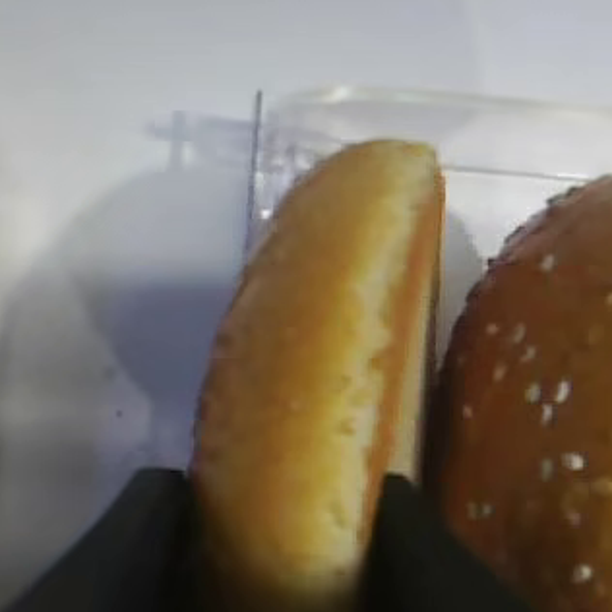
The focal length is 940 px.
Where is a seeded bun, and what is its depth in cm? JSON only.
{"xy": [314, 382], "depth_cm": 10.1}
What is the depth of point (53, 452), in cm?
19.1
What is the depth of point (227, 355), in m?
0.11
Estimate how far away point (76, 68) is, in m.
0.19
